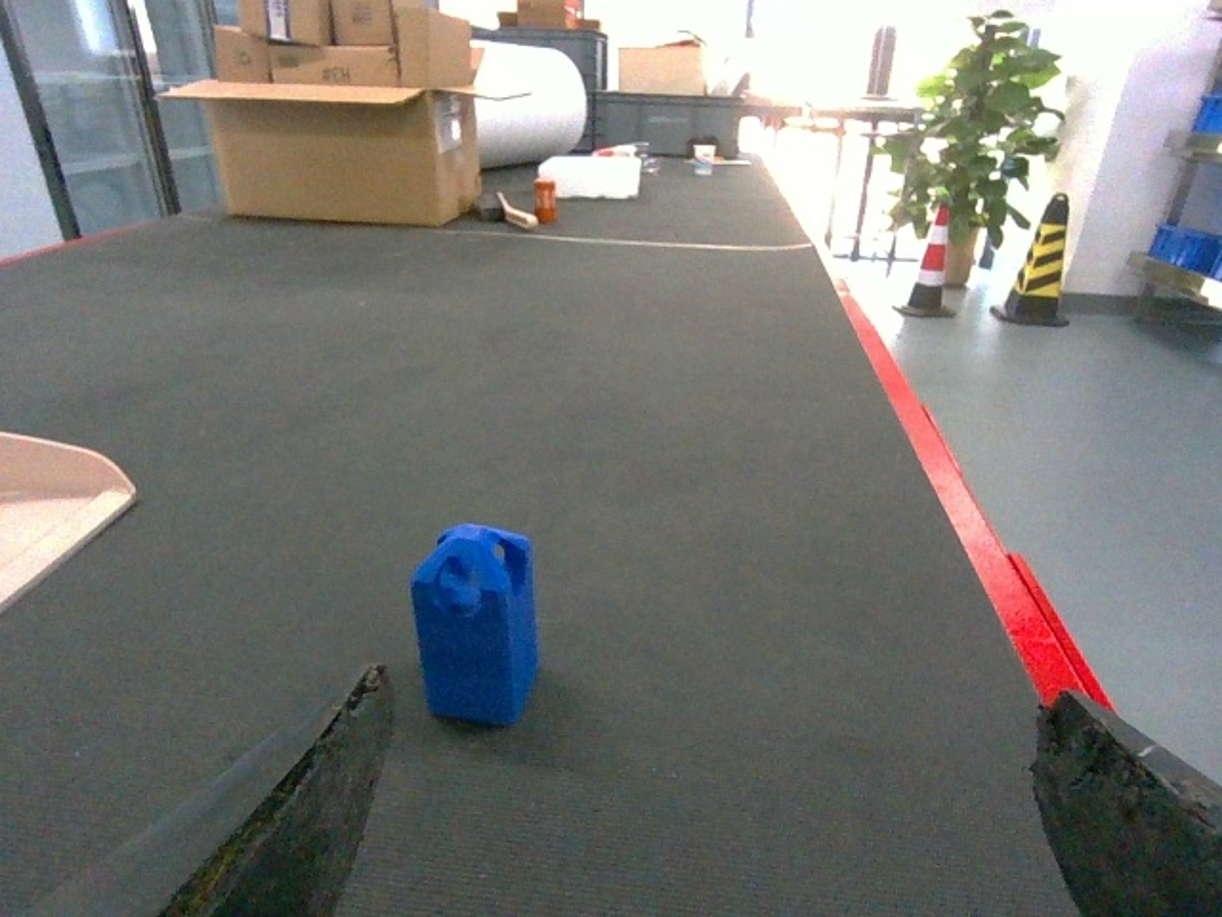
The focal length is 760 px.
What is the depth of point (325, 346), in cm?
86.7
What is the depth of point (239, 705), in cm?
37.7
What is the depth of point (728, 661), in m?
0.41
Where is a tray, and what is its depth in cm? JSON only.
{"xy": [48, 501], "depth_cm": 53.2}
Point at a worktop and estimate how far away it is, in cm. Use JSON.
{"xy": [631, 423], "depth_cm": 70.1}
